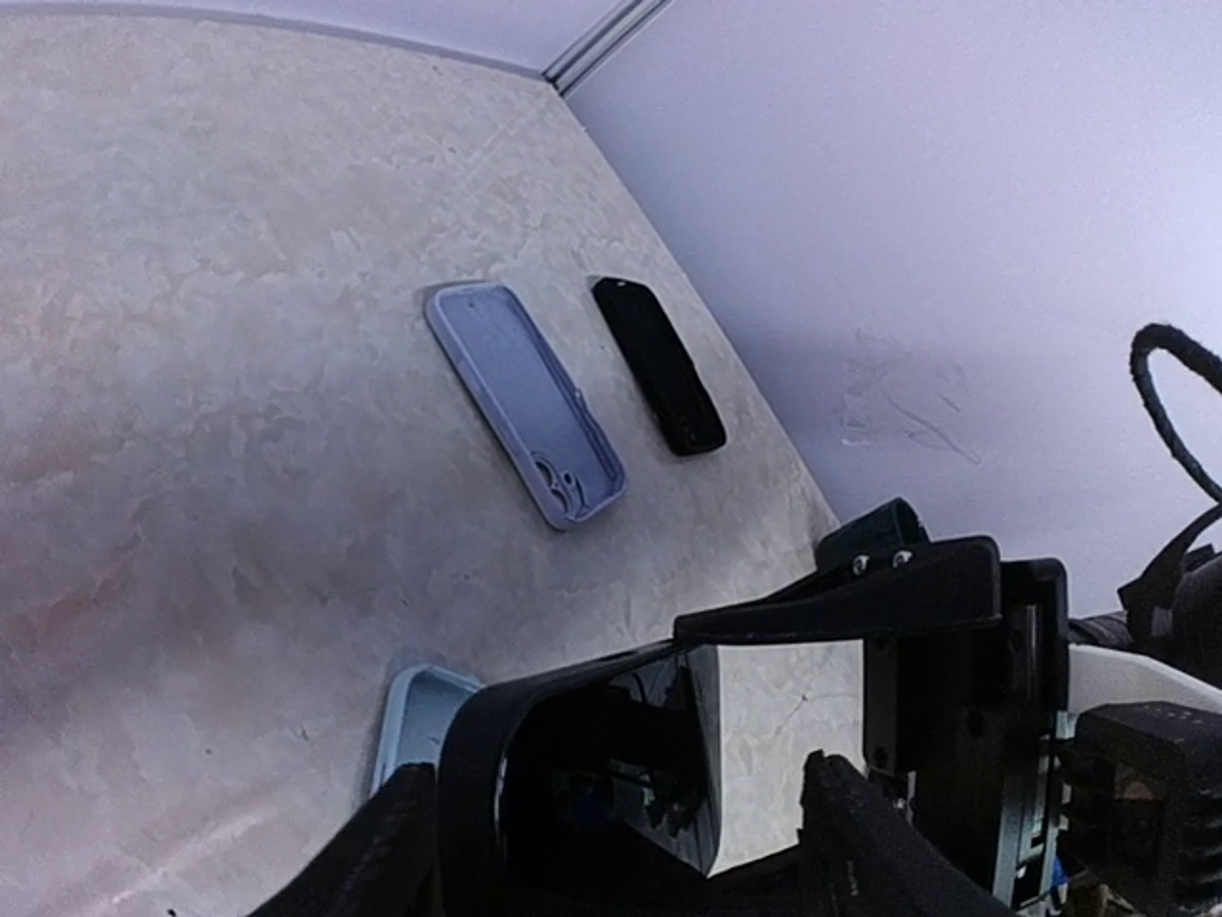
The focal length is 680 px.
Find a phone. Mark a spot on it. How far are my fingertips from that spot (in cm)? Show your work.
Where the fingertips would meet: pixel (621, 793), depth: about 9.4 cm
Phone: pixel (663, 371), depth: about 50.6 cm
Forward = object depth - fingertip depth = 50.6 - 9.4 = 41.2 cm
Right of the fingertips: about 3.7 cm
Down from the fingertips: about -11.7 cm
Straight-line distance = sqrt(forward^2 + right^2 + down^2) = sqrt(41.2^2 + 3.7^2 + (-11.7)^2) = 43.0 cm
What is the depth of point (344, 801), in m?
0.208
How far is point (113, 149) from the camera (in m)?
0.239
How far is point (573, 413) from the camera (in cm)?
40.9
